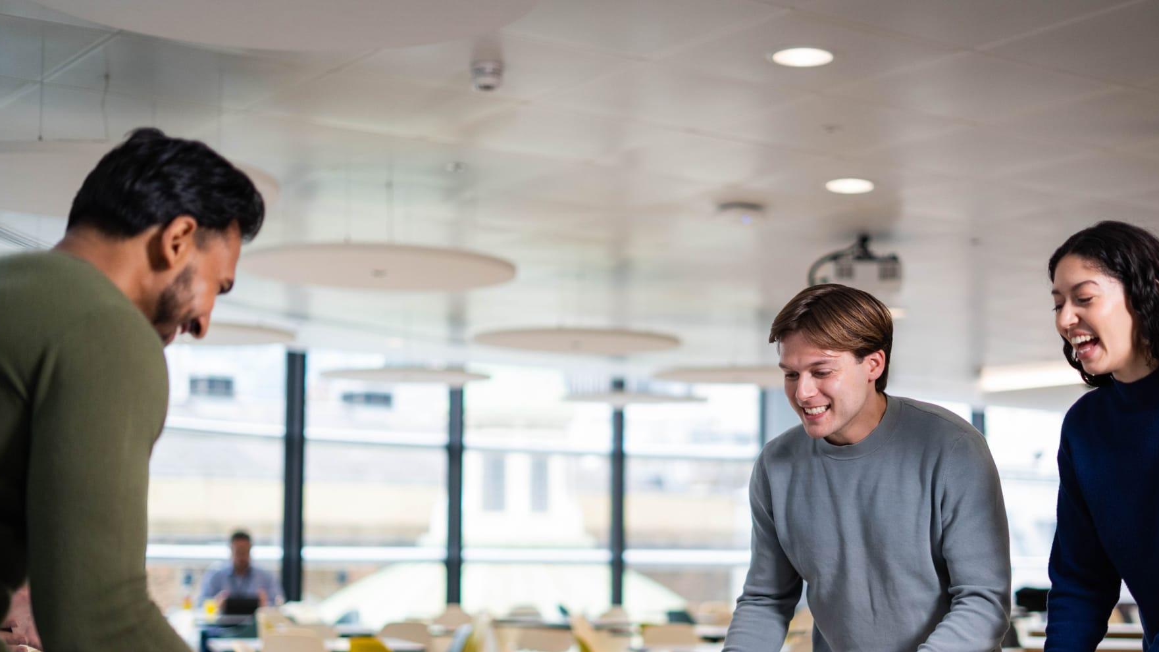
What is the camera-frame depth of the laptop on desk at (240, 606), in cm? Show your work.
Edge pixels: (221, 604), (261, 604)
True span across the line of sight ≈ 32.2 cm
Span in pixels = 261 - 221 = 40 px
Focal length ≈ 1360 px
Depth = focal length · true span / span in pixels = 1360 · 32.2 / 40 = 1094.8 cm
